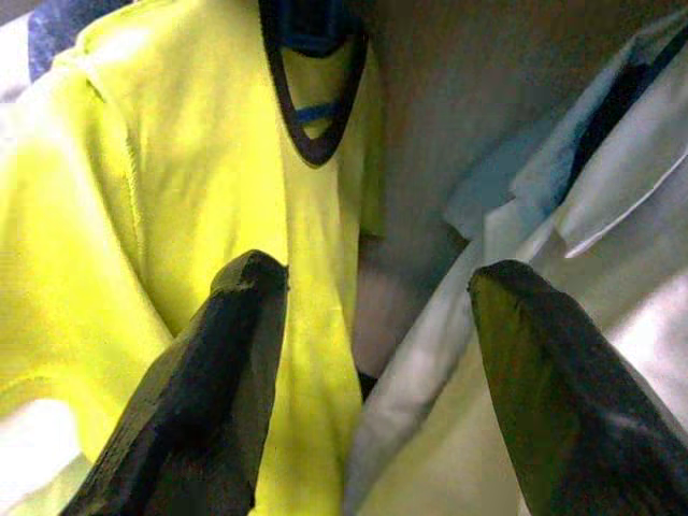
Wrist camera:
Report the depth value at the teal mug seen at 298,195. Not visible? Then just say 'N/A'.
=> N/A
Can the camera see the lime-yellow shirt right now?
=> Yes.
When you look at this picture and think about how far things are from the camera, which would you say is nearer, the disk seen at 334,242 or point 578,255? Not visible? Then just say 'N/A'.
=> N/A
